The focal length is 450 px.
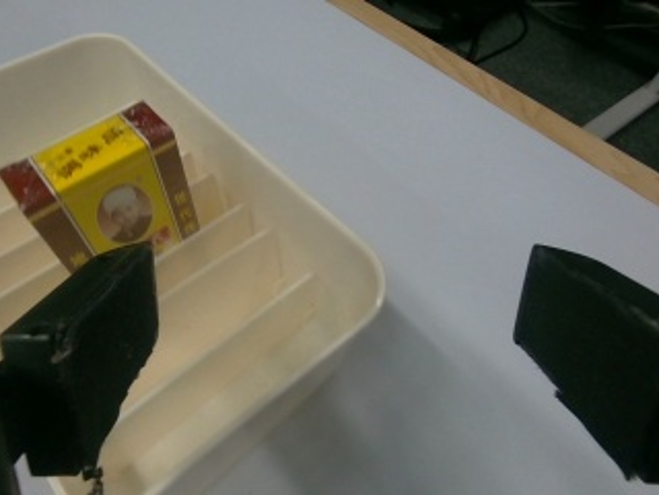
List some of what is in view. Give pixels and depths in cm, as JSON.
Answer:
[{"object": "tray", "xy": [340, 256], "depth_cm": 19.3}, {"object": "box", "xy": [103, 194], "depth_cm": 15.5}]

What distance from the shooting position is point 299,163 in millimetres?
332

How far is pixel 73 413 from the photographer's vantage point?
0.200ft

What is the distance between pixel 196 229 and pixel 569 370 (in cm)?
16.9

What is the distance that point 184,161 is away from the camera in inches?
9.36

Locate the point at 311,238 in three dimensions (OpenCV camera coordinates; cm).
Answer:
(-0.8, -0.4, 20.3)

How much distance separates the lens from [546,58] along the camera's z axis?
61.69 inches

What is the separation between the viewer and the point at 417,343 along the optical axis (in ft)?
0.852

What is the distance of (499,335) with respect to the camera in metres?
0.268

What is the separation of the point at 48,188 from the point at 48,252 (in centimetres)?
7.8

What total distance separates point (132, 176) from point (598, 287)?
0.483ft

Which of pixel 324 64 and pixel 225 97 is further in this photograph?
pixel 324 64

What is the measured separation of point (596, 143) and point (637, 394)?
0.388 meters

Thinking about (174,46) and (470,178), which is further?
(174,46)

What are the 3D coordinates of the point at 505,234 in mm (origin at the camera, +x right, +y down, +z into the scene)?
(117, -9, 310)

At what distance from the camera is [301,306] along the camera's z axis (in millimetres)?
226

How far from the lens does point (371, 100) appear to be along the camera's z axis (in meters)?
0.378

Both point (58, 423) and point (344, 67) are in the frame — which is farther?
point (344, 67)
